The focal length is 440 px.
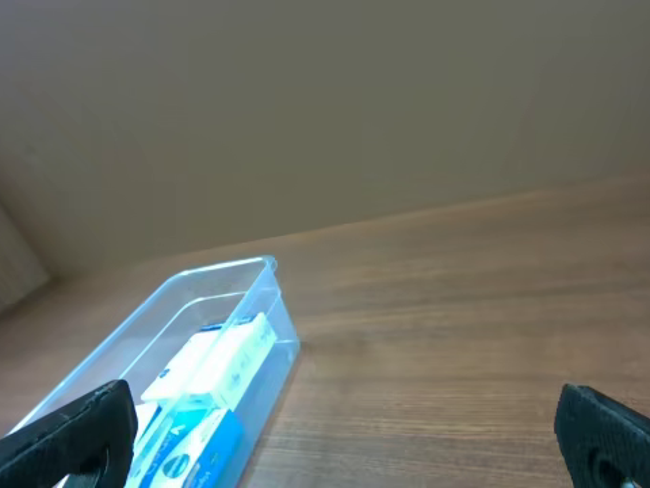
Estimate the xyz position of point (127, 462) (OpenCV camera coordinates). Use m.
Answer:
(-0.041, 0.046, 0.095)

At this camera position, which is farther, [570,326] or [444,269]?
[444,269]

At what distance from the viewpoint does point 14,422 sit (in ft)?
1.72

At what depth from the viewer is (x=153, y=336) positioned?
1.426 feet

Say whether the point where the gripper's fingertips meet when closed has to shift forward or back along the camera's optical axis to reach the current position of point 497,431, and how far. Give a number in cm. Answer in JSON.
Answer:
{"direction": "forward", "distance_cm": 18.5}

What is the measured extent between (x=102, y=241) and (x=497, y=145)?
76.2 cm

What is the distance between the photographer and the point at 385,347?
397mm

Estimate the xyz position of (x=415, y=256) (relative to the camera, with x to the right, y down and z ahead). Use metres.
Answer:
(0.108, 0.015, 0.520)

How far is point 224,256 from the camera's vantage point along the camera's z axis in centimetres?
75.0

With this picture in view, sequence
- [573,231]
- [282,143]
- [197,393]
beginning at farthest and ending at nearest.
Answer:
1. [282,143]
2. [573,231]
3. [197,393]

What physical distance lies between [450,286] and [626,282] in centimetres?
15.5

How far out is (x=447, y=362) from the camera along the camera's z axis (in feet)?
1.15

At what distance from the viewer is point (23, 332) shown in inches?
30.64

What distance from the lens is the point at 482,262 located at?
1.504ft

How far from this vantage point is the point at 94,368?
15.14 inches

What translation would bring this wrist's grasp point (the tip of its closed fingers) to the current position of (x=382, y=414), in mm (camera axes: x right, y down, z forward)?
(37, 94, 235)

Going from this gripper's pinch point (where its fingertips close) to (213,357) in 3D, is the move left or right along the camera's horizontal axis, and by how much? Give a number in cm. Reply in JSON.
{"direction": "left", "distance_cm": 10.0}

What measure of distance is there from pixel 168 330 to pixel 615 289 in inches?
16.25

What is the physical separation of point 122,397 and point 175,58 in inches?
25.19

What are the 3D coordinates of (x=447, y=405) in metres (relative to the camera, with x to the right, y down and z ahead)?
(0.089, 0.117, 0.313)

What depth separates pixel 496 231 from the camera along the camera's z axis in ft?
1.66

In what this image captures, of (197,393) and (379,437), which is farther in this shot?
(197,393)

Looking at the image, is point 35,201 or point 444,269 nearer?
point 444,269

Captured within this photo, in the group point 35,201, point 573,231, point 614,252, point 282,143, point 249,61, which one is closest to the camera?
point 614,252

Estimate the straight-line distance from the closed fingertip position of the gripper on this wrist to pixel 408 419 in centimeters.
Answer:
24.7

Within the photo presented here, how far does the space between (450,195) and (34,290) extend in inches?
35.40

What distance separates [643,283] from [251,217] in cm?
56.5
